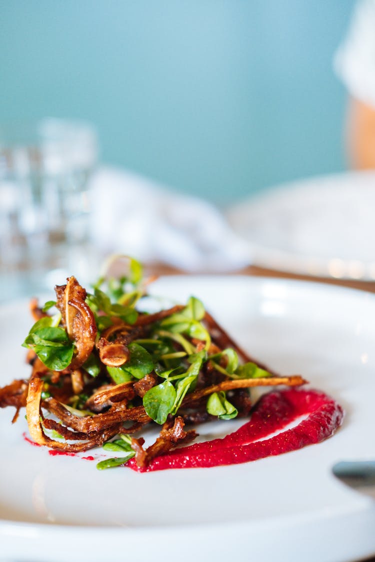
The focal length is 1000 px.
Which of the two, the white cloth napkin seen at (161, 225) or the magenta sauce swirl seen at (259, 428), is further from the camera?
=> the white cloth napkin
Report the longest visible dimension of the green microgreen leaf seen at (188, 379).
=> about 3.3 cm
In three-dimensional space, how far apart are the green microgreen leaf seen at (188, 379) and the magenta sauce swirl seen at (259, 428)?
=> about 4.0 cm
